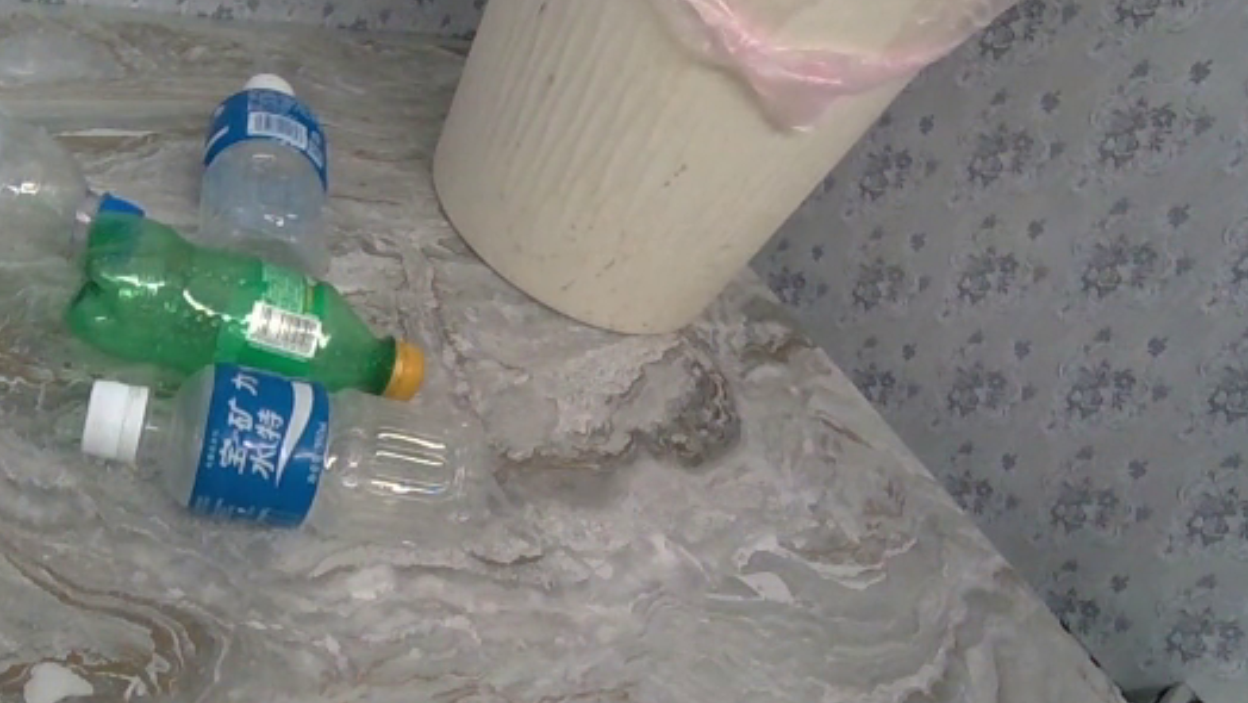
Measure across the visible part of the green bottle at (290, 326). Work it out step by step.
Physical size ≈ 15.5 cm
Endpoints: (85, 275), (423, 359)
Apparent size = √((423 − 85)² + (359 − 275)²) = 348 px
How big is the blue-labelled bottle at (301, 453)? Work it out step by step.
Physical size ≈ 15.6 cm
Endpoints: (85, 417), (478, 483)
Apparent size = √((478 − 85)² + (483 − 417)²) = 399 px
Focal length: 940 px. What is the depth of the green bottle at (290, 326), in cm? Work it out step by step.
Distance = focal length × physical size ÷ apparent size = 940 × 15.5 ÷ 348 = 41.9 cm
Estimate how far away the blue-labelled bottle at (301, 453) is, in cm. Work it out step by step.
Distance = focal length × physical size ÷ apparent size = 940 × 15.6 ÷ 399 = 36.8 cm
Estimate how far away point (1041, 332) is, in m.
0.680
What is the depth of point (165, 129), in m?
0.536
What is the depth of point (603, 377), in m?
0.576
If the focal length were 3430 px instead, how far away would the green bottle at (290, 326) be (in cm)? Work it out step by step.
Distance = focal length × physical size ÷ apparent size = 3430 × 15.5 ÷ 348 = 152.8 cm
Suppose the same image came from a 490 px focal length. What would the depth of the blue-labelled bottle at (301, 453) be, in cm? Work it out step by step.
Distance = focal length × physical size ÷ apparent size = 490 × 15.6 ÷ 399 = 19.2 cm
